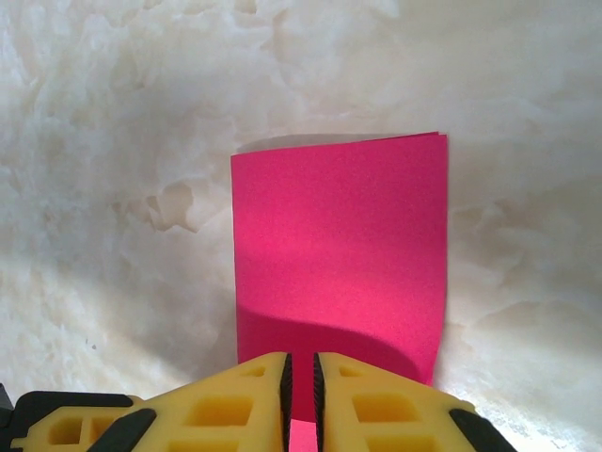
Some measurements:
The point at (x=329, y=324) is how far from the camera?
0.152 m
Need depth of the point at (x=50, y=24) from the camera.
0.272 m
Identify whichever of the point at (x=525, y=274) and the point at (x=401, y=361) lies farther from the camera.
the point at (x=401, y=361)
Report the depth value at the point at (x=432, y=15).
0.128 m
